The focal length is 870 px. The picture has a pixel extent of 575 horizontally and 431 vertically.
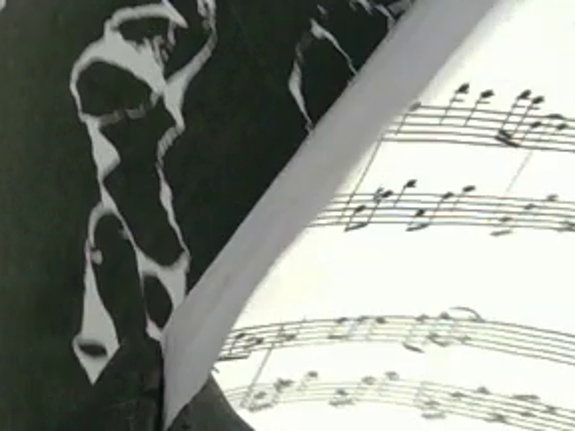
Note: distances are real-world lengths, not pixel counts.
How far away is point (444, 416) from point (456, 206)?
0.05m

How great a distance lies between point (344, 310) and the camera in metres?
0.21

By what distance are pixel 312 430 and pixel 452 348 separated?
39mm

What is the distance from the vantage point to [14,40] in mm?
183

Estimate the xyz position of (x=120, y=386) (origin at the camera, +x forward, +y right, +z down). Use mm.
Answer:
(112, -22, 23)

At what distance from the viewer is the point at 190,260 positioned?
0.20 metres

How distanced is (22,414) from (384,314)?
91mm

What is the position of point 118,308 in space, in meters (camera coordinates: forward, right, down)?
(0.200, -0.040, 0.022)

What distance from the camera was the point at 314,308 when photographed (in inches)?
8.15

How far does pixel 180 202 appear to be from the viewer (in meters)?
0.20

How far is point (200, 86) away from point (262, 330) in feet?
0.20

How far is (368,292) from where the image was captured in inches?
8.18

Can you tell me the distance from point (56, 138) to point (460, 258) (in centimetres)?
9.7

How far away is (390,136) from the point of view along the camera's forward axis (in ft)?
0.65

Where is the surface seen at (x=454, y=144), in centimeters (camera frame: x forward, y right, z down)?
(20.0, 3.6, -1.6)

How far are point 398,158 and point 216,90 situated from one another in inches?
1.72

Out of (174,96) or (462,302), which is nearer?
(174,96)

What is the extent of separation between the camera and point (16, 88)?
18.6 centimetres

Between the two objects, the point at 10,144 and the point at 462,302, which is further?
the point at 462,302

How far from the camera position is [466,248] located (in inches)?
8.17

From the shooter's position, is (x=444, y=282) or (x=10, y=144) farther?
(x=444, y=282)
